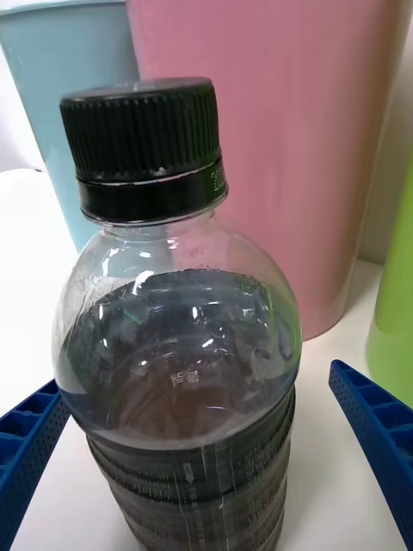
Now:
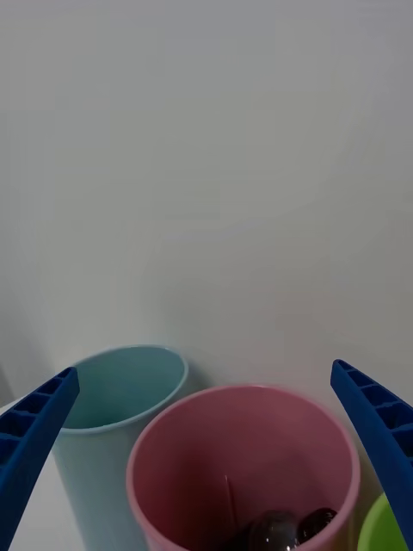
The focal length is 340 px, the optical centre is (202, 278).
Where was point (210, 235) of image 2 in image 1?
out of view
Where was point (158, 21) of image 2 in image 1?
out of view
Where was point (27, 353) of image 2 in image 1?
out of view
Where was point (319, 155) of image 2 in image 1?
out of view
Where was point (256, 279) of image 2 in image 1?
out of view
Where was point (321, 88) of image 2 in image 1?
out of view
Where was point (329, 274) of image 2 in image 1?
out of view
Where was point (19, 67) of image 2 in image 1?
out of view
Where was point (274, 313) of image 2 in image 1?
out of view
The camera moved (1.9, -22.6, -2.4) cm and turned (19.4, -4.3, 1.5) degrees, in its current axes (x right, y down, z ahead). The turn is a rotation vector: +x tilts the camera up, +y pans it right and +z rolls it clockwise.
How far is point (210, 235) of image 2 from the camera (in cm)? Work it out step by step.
In image 1: out of view, so can't triangulate
Depth by eye ≈ 33.8 cm
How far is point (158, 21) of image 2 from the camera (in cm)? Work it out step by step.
In image 1: out of view, so can't triangulate
Depth by eye ≈ 30.2 cm
